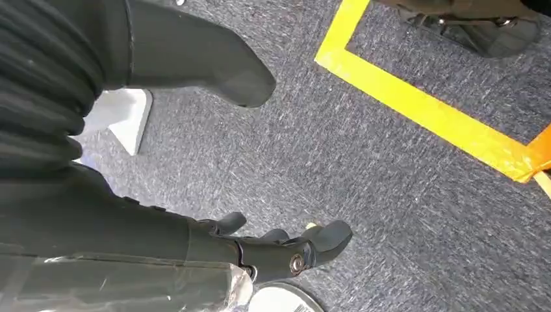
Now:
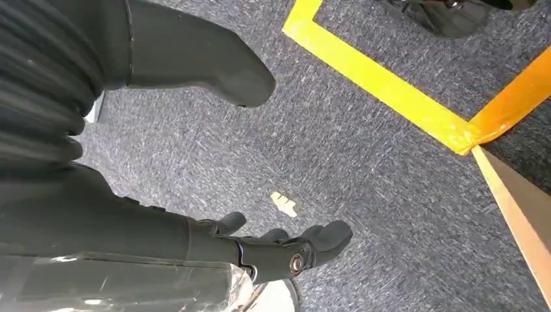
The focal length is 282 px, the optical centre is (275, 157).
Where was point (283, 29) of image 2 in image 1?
[315, 59]
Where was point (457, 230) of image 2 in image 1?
[523, 269]
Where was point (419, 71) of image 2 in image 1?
[463, 93]
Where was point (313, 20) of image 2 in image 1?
[345, 48]
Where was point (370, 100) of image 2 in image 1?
[410, 126]
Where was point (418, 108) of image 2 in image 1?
[465, 132]
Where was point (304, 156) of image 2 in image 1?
[340, 186]
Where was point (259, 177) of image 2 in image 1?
[294, 207]
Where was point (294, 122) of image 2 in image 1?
[329, 150]
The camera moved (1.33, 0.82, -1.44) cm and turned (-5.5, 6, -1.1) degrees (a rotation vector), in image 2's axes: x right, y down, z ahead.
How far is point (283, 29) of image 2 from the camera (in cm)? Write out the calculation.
Same point in image 1: (315, 59)
Lens distortion: small
With the camera's turn undone = (315, 59) rotated by (5.5, -6, 1.1) degrees = (288, 29)
Parallax in x = 288 − 283 = 5 px, too small to triangulate
Estimated depth ≈ 73.1 cm
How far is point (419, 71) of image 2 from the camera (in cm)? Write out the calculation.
Same point in image 1: (463, 93)
Lens distortion: small
With the camera's turn undone = (463, 93) rotated by (5.5, -6, 1.1) degrees = (428, 72)
Parallax in x = 428 − 419 = 9 px, too small to triangulate
Estimated depth ≈ 60.2 cm
